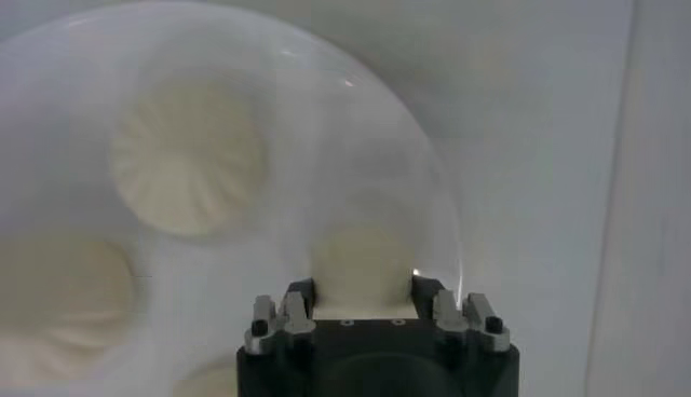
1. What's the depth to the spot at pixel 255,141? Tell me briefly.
About 0.211 m from the camera.
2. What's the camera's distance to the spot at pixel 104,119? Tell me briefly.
The depth is 0.198 m.
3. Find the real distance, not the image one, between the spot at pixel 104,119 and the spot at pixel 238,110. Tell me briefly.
About 0.074 m apart.
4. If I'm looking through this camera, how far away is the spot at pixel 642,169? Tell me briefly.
Estimated at 0.292 m.
